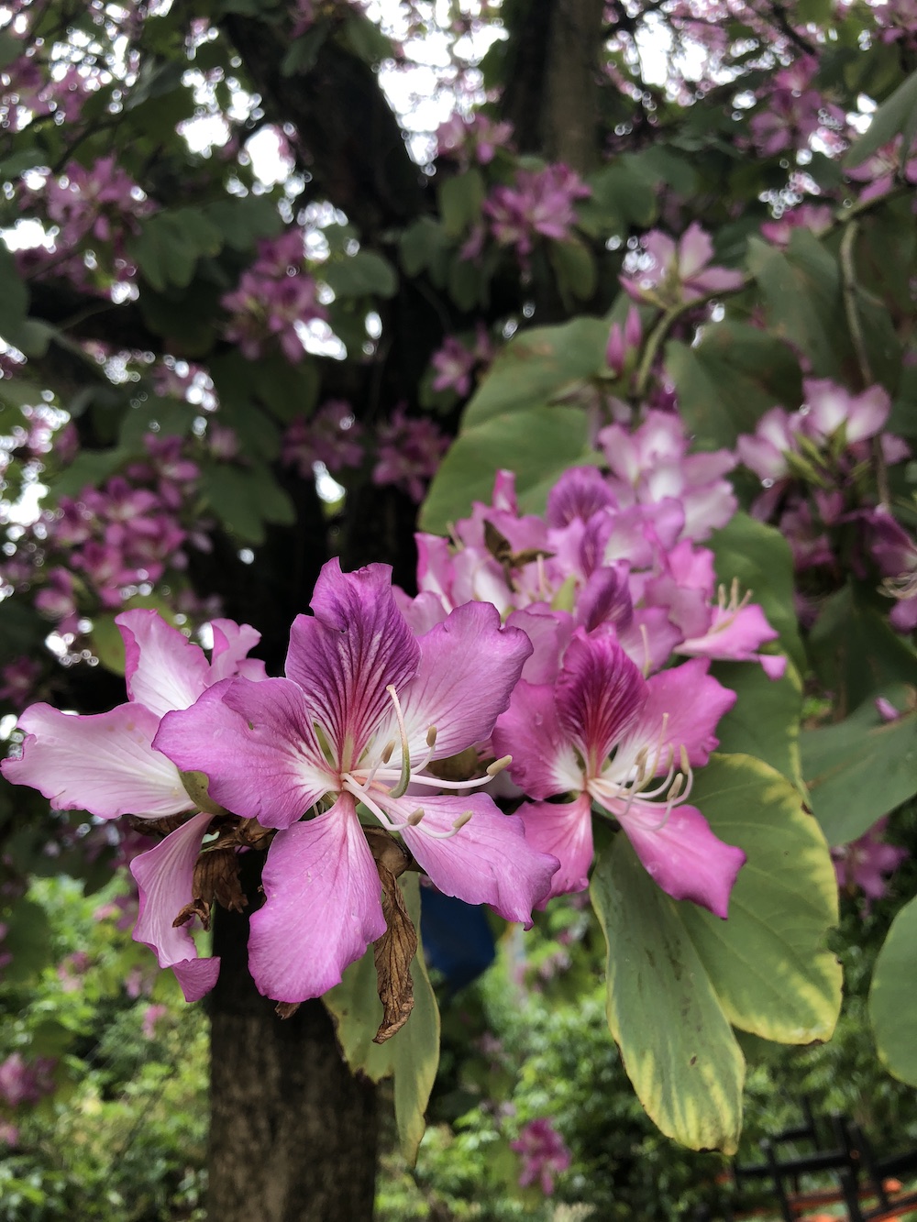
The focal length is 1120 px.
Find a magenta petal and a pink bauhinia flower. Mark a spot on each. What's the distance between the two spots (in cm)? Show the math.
Magenta petal: at (314, 907), depth ≈ 24.8 cm
Pink bauhinia flower: at (365, 762), depth ≈ 29.1 cm
Gap across the image ≈ 2.8 cm
Depth gap = 29.1 − 24.8 = 4.3 cm
Total distance = √(gap across the image² + depth gap²) = √(2.8² + 4.3²) = 5.1 cm
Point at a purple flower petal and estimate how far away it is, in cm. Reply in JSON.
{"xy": [350, 655], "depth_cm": 27.8}
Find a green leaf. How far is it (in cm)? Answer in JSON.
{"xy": [666, 1008], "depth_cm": 31.4}
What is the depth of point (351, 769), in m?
0.287
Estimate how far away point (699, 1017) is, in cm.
31.2
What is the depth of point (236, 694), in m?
0.257
